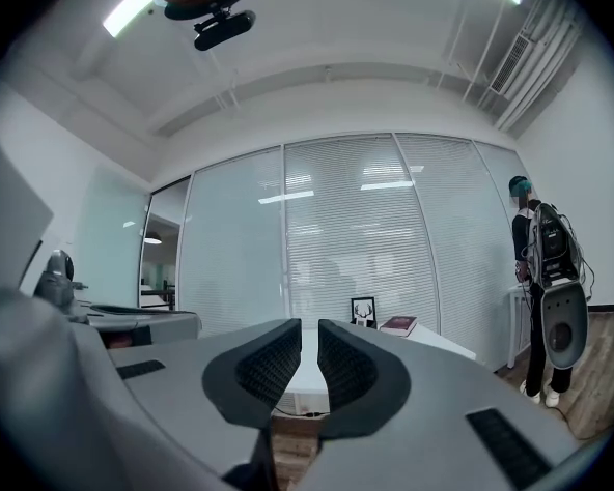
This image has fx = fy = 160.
depth of the surface at column 417, row 308
Measure in m. Answer: ~0.95 m.
Need the closer of the surface at column 329, row 376 and the surface at column 213, row 197 to the camera. Answer: The surface at column 329, row 376.
Estimate the camera's range to the surface at column 171, row 183. Measure in m. Answer: ~1.70 m.
How far apart are the surface at column 279, row 202 and the surface at column 329, row 376 in real space, point to point? Measure in m. Answer: ~1.32 m.
